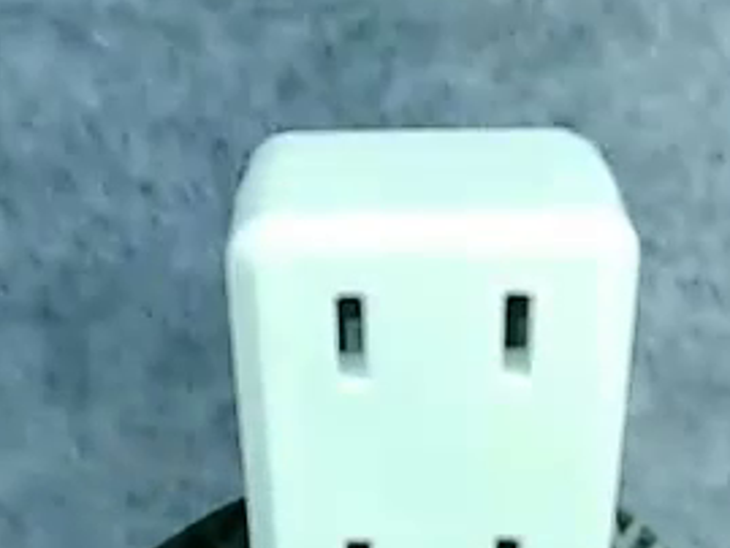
### So how far away from us is pixel x=495, y=42 in this picture?
11.7 centimetres.

### Judging by depth only, is pixel x=47, y=305 nearer to the viewer than the outlet socket @ x=432, y=392? Yes or no?
No.

### Roughly how far is the outlet socket @ x=432, y=392 from pixel x=492, y=421 in the actual scene?
0.6 centimetres.

### Given pixel x=685, y=212 and pixel x=394, y=402, return the one farther from the camera.
Pixel x=685, y=212.

### distance camera pixel x=527, y=470
9.9 centimetres.

### From the camera, how far is pixel x=492, y=421?
9.7 centimetres.

### Guess how far pixel x=533, y=55 is from the lens.
11.7 centimetres.

